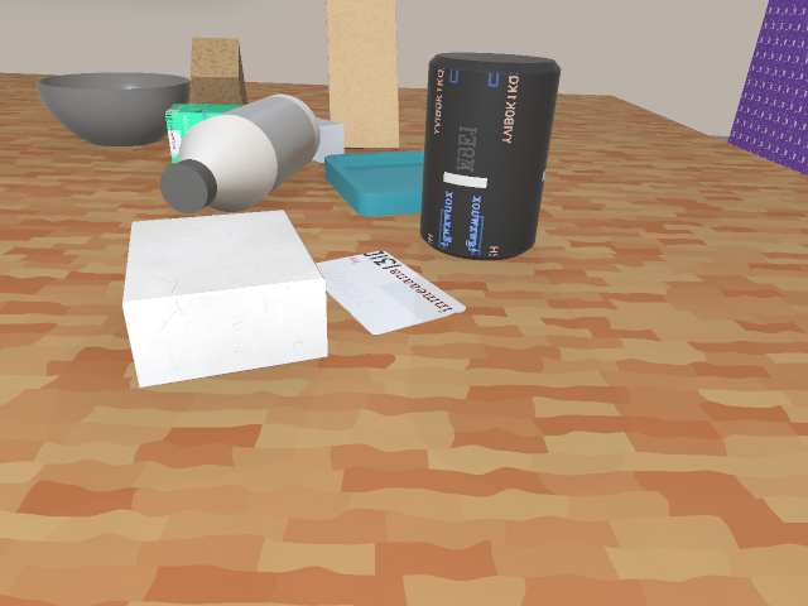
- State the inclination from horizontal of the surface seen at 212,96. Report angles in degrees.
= 53
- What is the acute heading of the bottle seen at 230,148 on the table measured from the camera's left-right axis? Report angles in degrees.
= 81
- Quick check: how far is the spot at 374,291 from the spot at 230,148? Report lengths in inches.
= 5.8
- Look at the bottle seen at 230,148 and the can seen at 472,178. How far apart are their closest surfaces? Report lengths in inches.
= 4.2
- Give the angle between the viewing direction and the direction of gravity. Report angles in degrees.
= 63
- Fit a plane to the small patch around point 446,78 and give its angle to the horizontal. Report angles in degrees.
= 90
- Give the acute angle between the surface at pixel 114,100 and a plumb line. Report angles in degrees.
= 7
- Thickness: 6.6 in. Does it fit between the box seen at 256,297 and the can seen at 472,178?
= no
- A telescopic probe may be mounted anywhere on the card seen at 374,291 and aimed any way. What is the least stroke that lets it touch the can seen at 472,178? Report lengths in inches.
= 1.0
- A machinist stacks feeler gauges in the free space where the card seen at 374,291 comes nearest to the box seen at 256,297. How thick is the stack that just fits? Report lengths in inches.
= 0.4
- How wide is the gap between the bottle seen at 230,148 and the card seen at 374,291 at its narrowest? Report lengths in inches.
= 2.9
